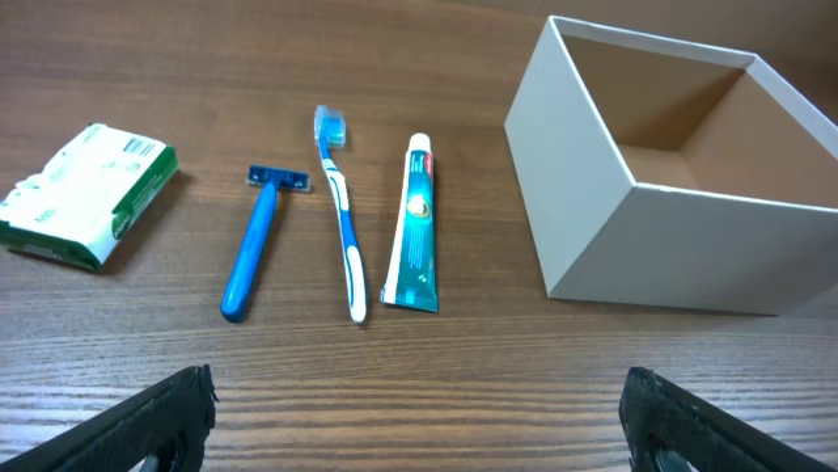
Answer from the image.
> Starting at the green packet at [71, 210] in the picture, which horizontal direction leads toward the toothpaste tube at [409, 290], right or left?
Right.
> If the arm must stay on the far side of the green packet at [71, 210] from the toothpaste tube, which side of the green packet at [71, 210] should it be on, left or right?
Left.
